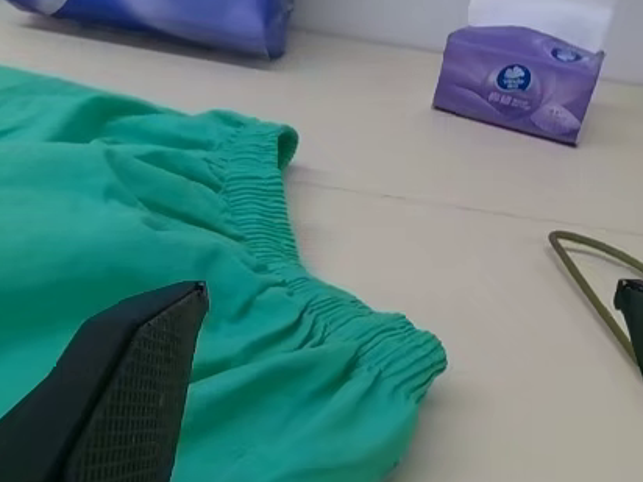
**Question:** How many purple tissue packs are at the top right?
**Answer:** There is one purple tissue pack at the top right.

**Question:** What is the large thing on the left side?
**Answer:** It is a green garment with a gathered elastic edge.

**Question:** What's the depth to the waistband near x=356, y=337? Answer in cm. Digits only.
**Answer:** 20

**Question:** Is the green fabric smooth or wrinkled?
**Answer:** The green fabric is wrinkled.

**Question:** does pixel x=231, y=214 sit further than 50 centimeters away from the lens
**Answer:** no

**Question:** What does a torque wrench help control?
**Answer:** How tightly a bolt is fastened

